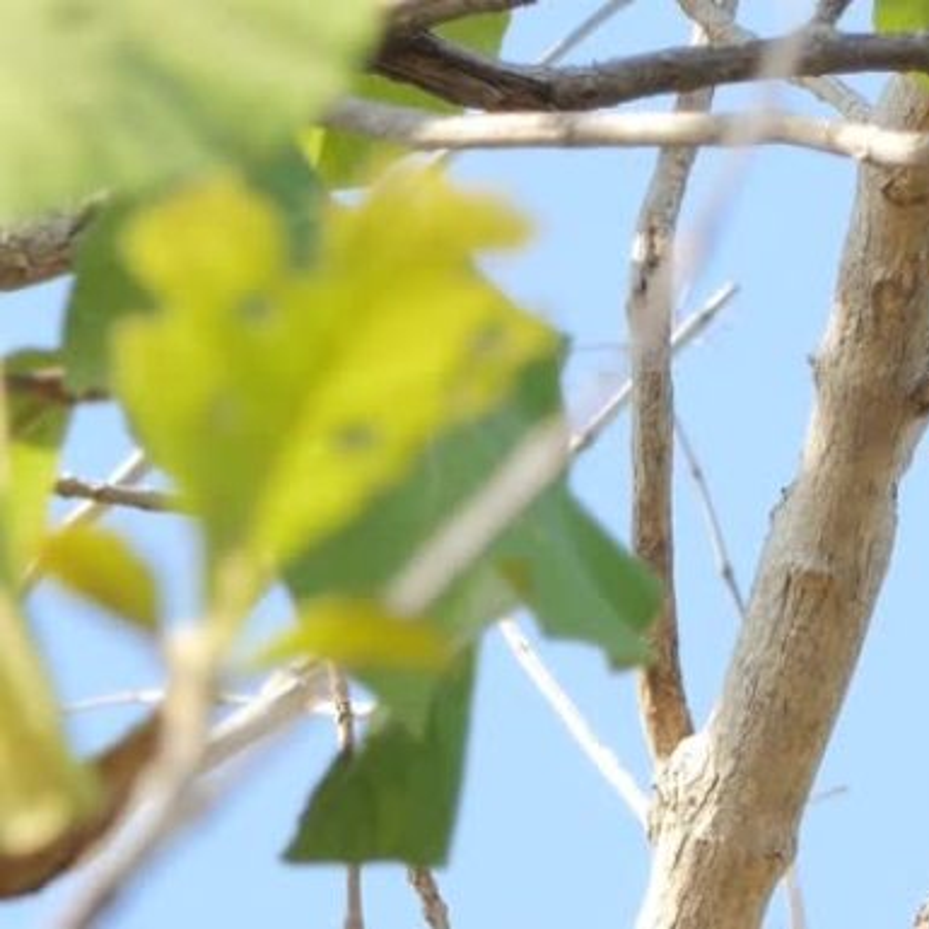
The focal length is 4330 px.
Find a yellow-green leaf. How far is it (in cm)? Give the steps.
Pixel: (312, 348)
Endpoints: (133, 425), (524, 232)
Apparent size = √((524 - 133)² + (425 - 232)²) = 436 px
Physical size ≈ 11.0 cm
Distance = focal length × physical size / apparent size = 4330 × 11.0 / 436 = 109.2 cm
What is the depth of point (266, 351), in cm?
109.3
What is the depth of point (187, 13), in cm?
111.9
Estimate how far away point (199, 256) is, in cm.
108.9
